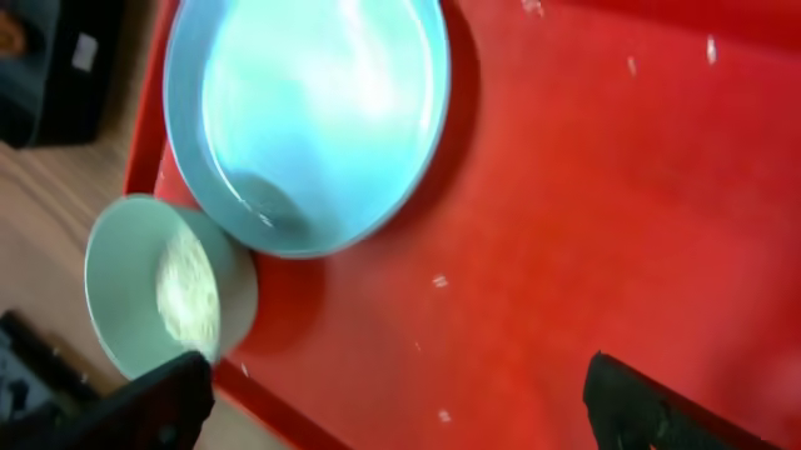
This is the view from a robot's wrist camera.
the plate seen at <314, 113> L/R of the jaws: left
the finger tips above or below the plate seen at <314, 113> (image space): below
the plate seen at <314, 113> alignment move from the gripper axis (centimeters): left: 4.9 and up: 3.2
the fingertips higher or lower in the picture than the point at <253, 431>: higher
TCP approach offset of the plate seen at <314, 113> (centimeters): 17.0
